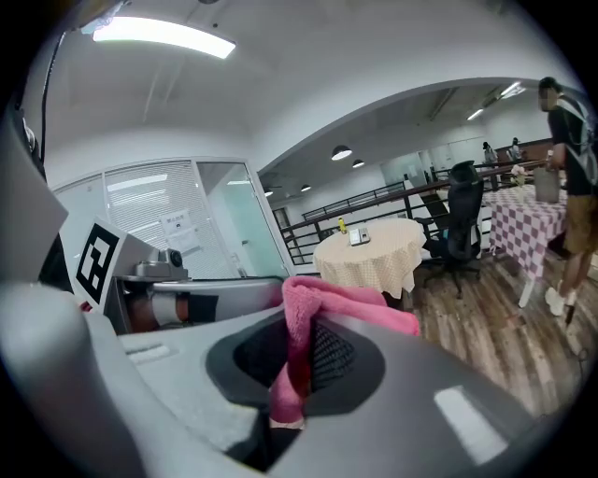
- How much extra distance from the camera does point (x=266, y=216) have compared with the distant round table @ (x=369, y=258)?
- approx. 5.7 ft
- How much extra distance from the camera does point (x=337, y=186) have compared with point (x=377, y=157)?
- approx. 5.8 ft
- How much extra distance from the camera does point (x=234, y=146) have compared with point (x=309, y=110)?
- approx. 1.6 ft
- camera to point (x=279, y=145) distance pls
- approx. 7.4 ft
- How long would a straight line from point (x=337, y=186) to the distant round table @ (x=369, y=258) be?
- approx. 26.1 ft
- Is the camera more than 15 ft away from point (x=289, y=113)? Answer yes or no.
- no
